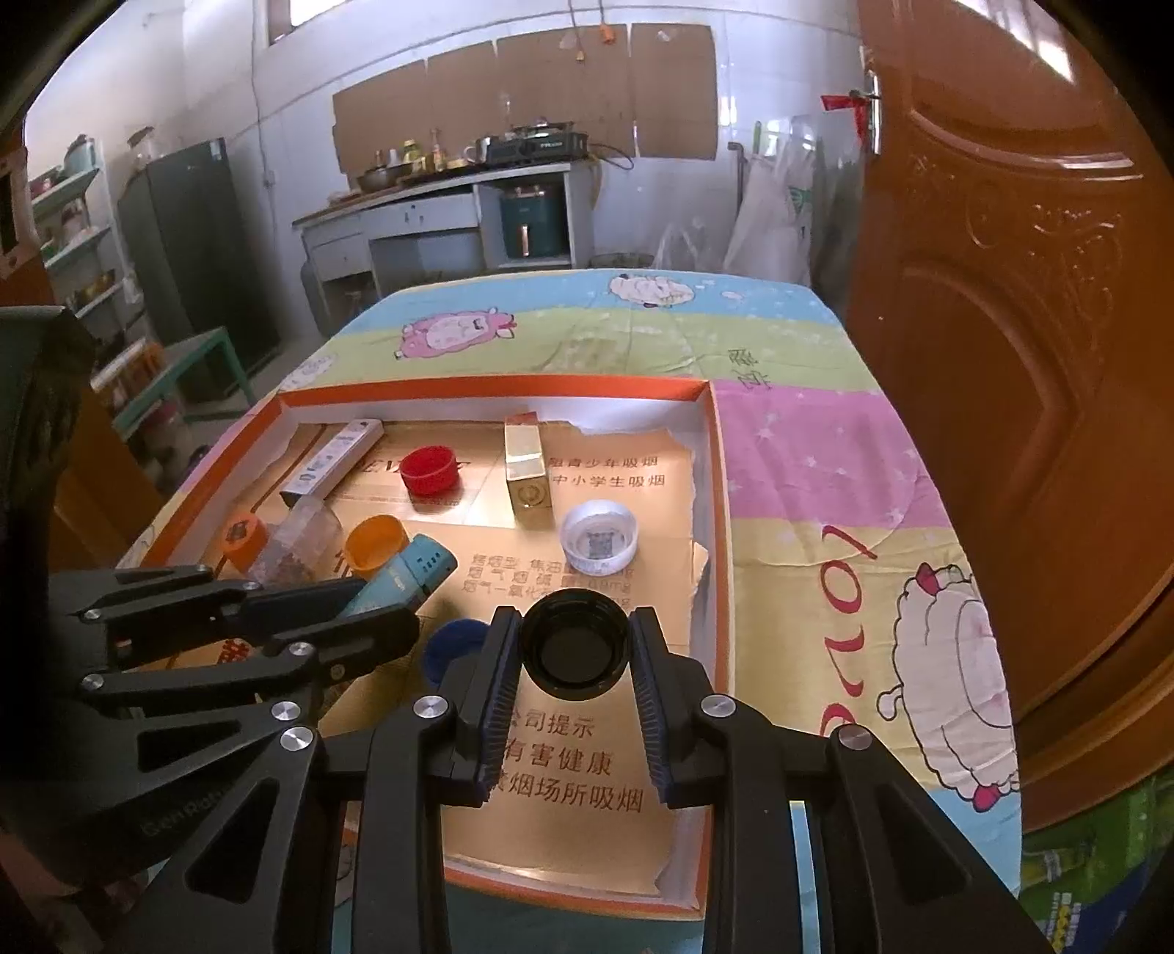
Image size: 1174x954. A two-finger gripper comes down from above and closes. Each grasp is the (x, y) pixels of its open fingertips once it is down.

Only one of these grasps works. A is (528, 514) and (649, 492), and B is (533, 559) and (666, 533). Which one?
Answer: B

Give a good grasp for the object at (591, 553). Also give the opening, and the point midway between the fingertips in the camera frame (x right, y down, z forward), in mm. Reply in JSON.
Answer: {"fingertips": [[536, 551], [662, 538]], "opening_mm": 51, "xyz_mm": [8, 17, 182]}

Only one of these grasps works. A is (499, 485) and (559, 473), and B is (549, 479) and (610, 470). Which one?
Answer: A

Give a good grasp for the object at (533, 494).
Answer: [[489, 470], [565, 456]]

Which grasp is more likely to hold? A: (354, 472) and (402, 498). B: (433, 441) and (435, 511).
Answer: B

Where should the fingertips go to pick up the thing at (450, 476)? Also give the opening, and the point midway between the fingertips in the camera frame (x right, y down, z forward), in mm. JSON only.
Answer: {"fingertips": [[387, 494], [475, 456]], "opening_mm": 52, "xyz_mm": [-78, -15, 229]}

